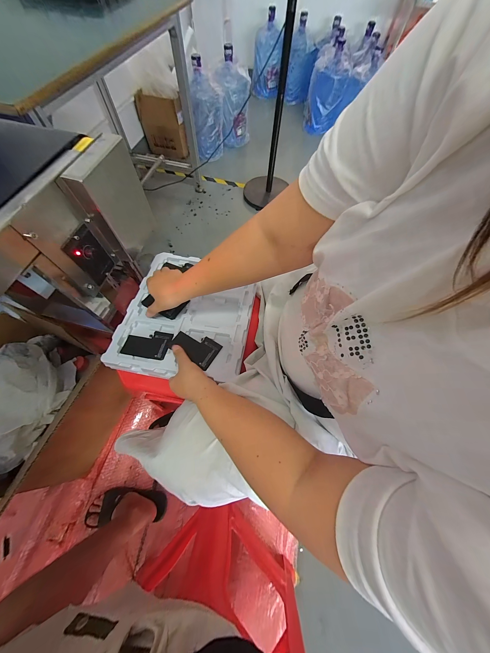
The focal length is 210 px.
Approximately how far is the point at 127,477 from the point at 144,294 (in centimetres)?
69.7

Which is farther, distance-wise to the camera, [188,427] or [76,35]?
[76,35]

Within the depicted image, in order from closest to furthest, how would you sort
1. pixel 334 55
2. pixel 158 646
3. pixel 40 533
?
pixel 158 646 → pixel 40 533 → pixel 334 55

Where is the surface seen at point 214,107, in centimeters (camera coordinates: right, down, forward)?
(-19.8, -140.7, 135.9)

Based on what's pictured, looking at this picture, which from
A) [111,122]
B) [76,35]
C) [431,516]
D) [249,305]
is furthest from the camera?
[111,122]

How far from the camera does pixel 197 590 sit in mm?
409

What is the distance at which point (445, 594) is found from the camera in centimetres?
10.0

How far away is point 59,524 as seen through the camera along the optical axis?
0.66 meters

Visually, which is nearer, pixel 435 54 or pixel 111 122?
pixel 435 54

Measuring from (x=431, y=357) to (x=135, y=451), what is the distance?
406mm

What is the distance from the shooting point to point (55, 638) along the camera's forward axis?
28.9cm

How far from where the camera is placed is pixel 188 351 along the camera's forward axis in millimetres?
431

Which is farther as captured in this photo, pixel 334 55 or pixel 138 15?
pixel 334 55

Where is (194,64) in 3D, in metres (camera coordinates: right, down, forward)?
(-0.292, -1.526, 1.232)

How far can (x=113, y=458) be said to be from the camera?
78.6 centimetres

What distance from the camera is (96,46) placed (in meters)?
0.85

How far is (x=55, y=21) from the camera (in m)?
0.74

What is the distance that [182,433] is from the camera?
12.45 inches

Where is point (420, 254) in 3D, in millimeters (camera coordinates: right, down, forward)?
(112, -46, 135)

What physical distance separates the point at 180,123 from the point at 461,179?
192.3 centimetres

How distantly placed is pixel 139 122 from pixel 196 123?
0.37 metres

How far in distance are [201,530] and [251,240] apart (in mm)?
733

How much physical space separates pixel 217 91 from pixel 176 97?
0.901ft
